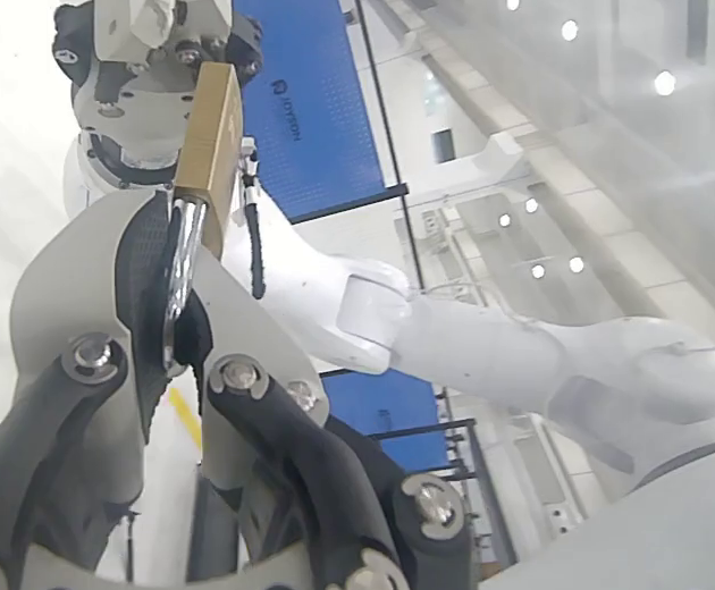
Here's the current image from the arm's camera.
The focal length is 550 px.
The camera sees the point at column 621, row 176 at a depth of 5.789 m.
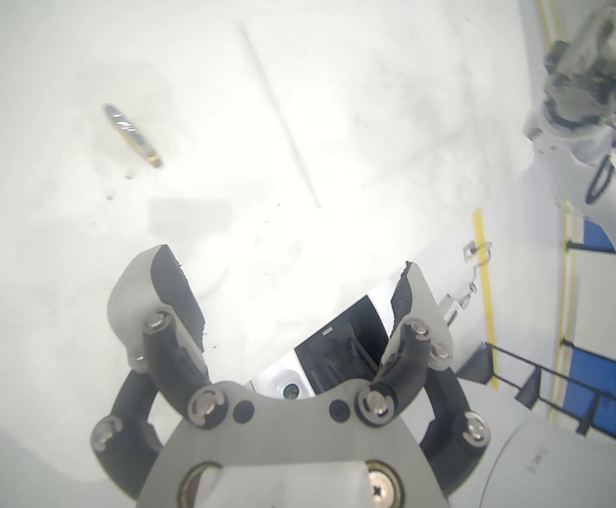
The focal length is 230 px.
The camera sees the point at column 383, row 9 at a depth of 0.261 m.
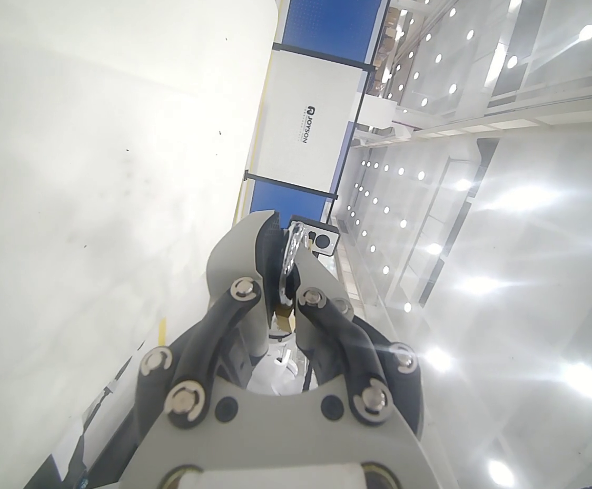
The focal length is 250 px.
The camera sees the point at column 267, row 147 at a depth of 2.900 m.
